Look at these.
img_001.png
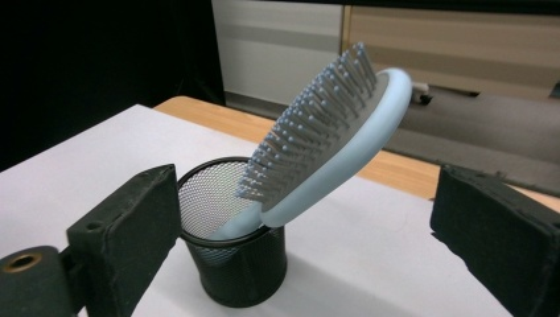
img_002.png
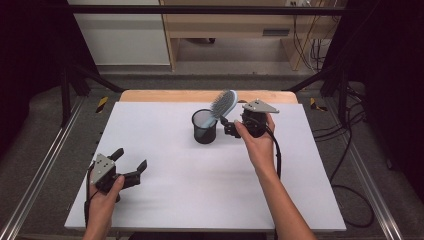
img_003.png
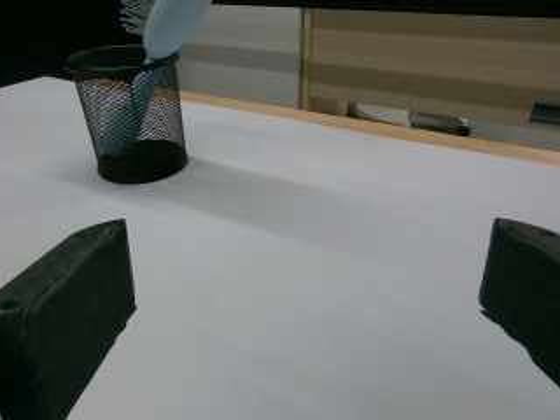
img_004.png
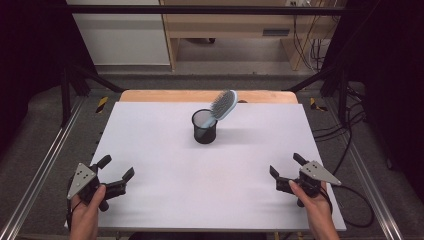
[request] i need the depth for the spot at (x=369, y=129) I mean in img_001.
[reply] Around 11.6 centimeters
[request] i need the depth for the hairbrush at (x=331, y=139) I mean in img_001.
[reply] Around 12.6 centimeters
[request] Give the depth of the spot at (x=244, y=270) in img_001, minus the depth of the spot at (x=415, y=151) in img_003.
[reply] -17.3 centimeters
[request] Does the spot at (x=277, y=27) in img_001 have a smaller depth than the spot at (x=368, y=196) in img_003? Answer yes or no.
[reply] No
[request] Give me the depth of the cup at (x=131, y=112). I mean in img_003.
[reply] Around 29.3 centimeters
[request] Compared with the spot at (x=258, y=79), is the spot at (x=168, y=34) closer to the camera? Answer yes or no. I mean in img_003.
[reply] Yes
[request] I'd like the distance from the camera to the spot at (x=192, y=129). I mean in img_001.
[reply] Around 47.0 centimeters
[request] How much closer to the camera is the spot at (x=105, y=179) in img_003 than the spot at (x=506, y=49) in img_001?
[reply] 69.0 centimeters
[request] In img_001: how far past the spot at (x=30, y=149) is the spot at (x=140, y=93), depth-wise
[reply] Around 27.1 centimeters
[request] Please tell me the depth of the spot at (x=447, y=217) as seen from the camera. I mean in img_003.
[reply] Around 28.1 centimeters
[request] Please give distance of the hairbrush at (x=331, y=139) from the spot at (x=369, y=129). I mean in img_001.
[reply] Around 1.8 centimeters
